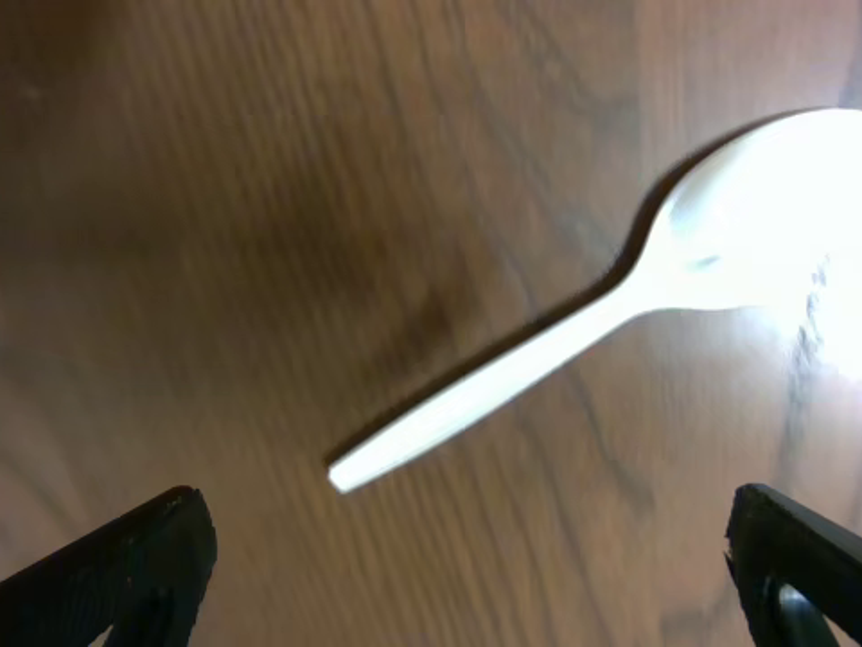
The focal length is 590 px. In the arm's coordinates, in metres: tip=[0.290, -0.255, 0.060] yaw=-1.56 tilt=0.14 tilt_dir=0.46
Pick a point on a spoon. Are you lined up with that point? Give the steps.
Spoon: pixel (762, 207)
Spot straight below the gripper: (475, 376)
Gap right in the image ~ 0.069 m
Gap up in the image ~ 0.046 m
Image right, in the arm's axes = (cos(yaw), sin(yaw)) = (cos(-1.56), sin(-1.56)) = (0.011, -1.000)
Image up, in the arm's axes = (-sin(yaw), cos(yaw)) = (1.000, 0.011)
Move = gap right * image right + gap up * image up = 0.069 * (0.011, -1.000) + 0.046 * (1.000, 0.011) = (0.047, -0.068) m
New position = tip + move = (0.290, -0.255) + (0.047, -0.068) = (0.337, -0.323) m
Distance to move = sqrt(0.047**2 + (-0.068)**2) = 0.083 m
Lined up (within 0.02 m)? 0.083 >= 0.02, so no
